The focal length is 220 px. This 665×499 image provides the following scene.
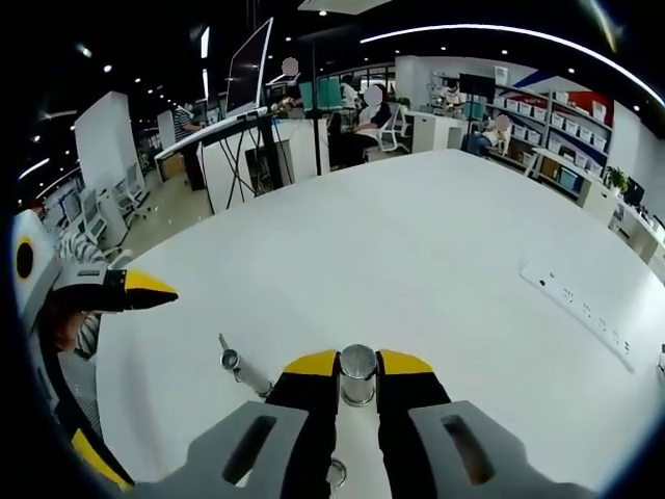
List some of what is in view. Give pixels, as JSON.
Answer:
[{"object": "gripped pin", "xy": [358, 375]}, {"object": "white power strip", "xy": [577, 301]}]

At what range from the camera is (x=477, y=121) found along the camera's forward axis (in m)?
2.708

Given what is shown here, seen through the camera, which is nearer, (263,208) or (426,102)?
(263,208)

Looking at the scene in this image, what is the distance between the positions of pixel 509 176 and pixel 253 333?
80.5 centimetres

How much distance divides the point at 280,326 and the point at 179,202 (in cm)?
327.9

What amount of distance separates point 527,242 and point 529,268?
0.247 ft

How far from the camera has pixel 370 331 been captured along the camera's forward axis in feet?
0.620

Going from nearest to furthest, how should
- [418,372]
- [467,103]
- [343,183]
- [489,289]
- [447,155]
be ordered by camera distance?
[418,372], [489,289], [343,183], [447,155], [467,103]

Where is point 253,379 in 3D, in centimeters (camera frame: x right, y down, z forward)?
(-6.3, 8.5, 12.1)

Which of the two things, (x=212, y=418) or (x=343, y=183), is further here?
(x=343, y=183)

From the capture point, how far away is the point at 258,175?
206.3 centimetres

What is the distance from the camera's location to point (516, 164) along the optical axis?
3184mm

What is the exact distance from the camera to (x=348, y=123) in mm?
2100

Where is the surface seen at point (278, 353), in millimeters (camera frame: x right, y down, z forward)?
(-59, 87, 172)

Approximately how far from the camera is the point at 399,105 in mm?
2102

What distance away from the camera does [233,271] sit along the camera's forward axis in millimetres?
253

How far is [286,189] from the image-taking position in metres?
0.437

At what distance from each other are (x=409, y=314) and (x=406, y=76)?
19.626 ft
